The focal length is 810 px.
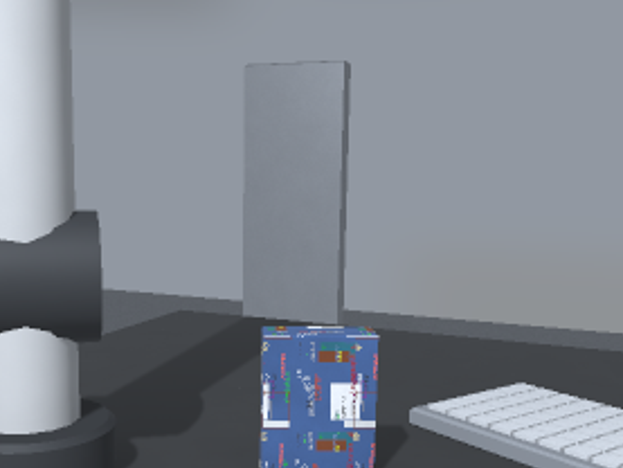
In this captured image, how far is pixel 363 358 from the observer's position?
0.48 m

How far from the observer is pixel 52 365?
45.9 centimetres

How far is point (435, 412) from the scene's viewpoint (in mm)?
591

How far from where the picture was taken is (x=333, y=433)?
1.597 ft

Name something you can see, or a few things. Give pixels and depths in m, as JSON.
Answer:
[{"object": "box", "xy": [318, 403], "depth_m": 0.484}]

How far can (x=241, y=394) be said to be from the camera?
2.202ft

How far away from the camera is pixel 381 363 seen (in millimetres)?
797

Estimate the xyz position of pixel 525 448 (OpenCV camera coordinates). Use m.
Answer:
(0.138, 0.140, 0.526)

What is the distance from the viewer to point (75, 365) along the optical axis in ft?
1.57

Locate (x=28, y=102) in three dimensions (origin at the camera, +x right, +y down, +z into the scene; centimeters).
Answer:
(-15.5, -7.1, 43.8)

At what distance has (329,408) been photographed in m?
0.48
